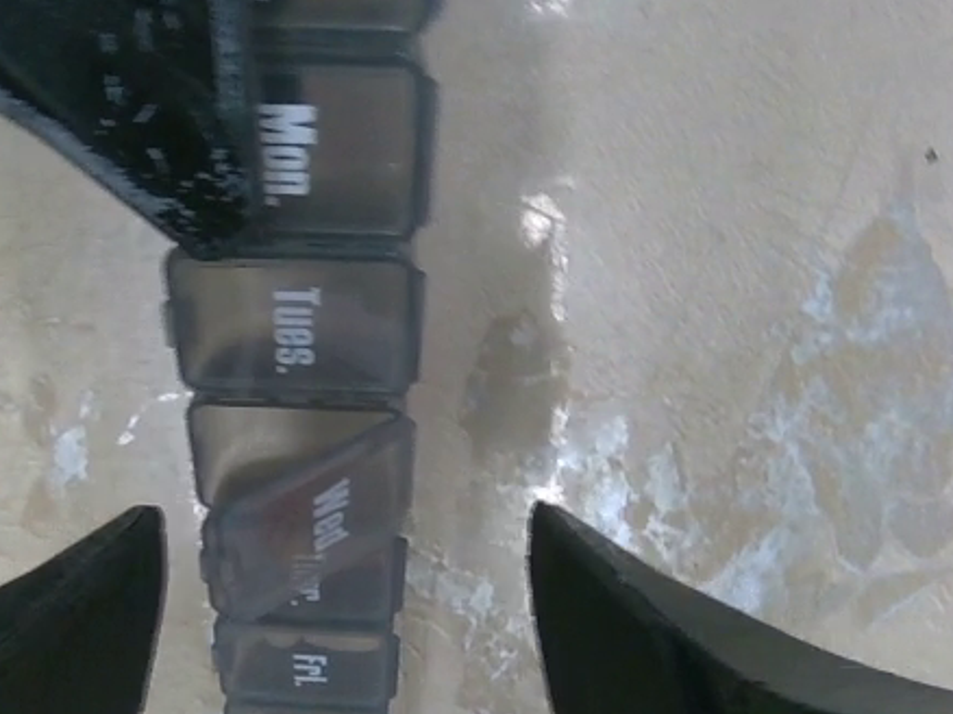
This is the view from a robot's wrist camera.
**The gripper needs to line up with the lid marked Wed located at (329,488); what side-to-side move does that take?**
Looks like 2 millimetres left.

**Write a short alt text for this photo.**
A gray pill organizer with day labels lies on a mottled beige surface, with dark gripper parts around the edges.

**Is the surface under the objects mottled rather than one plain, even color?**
Yes, it is mottled

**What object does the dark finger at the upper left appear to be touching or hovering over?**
A weekly pill organizer

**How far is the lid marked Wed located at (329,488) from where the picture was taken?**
151 millimetres, roughly.

